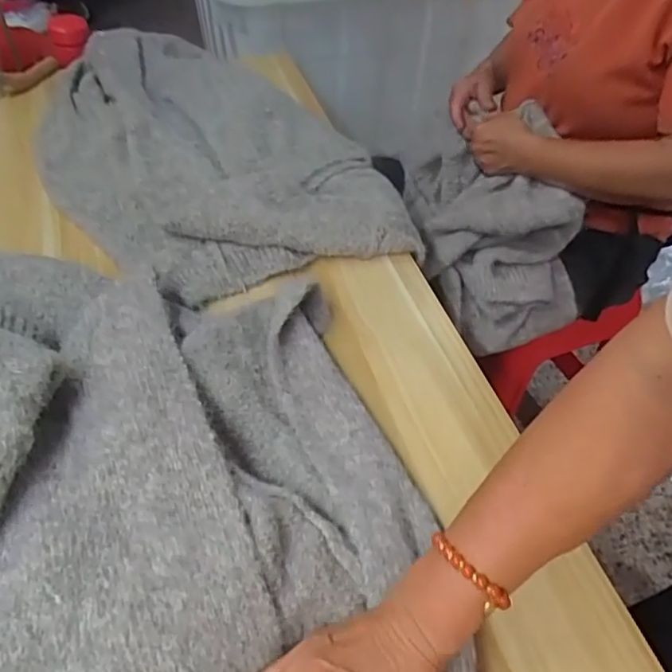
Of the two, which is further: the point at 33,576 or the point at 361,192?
the point at 361,192

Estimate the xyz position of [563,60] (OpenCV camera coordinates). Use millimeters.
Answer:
(301, -364, 786)

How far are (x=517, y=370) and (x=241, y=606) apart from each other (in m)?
0.734

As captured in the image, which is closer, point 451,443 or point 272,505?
point 272,505

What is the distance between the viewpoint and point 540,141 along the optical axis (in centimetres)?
77.1

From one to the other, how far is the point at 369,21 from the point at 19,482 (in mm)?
935

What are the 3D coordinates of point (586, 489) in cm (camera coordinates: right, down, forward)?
(14.2, 8.7, 33.8)

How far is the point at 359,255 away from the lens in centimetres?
69.5

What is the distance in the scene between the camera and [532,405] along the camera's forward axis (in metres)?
1.447

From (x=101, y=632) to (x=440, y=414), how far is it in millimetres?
338

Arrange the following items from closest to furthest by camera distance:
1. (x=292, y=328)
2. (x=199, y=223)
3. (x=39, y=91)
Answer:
(x=292, y=328)
(x=199, y=223)
(x=39, y=91)

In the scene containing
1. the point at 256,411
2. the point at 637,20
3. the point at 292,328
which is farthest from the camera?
the point at 637,20

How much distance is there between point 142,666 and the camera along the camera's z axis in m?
0.354

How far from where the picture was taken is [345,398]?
543 millimetres

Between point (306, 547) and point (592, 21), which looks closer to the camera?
point (306, 547)

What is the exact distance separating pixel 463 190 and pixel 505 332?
22.1 cm

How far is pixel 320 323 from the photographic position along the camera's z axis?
623mm

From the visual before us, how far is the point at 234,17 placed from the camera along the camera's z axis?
975 millimetres

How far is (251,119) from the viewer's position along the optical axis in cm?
75.3

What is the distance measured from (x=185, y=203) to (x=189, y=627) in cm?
45.0

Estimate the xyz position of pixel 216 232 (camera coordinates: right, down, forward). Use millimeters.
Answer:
(-133, -114, 659)

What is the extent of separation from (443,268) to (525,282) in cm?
11.7

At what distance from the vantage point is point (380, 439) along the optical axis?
511 millimetres
